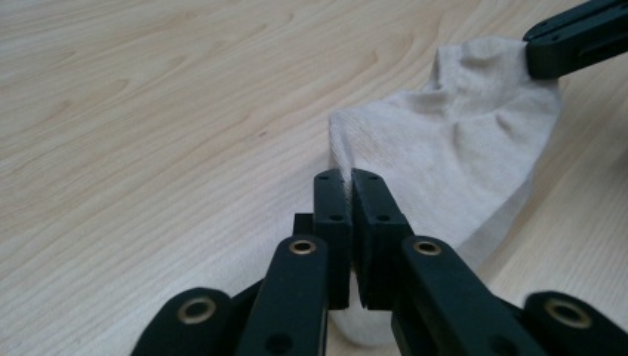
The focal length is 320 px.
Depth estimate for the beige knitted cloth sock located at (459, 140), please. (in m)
about 0.158 metres

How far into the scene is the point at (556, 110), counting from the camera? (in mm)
about 164 millimetres

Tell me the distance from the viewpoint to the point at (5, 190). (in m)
about 0.186 metres

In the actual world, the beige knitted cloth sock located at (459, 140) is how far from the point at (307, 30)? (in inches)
about 8.0 inches

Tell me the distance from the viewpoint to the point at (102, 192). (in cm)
about 18.8 centimetres

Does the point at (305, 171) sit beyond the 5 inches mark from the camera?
yes

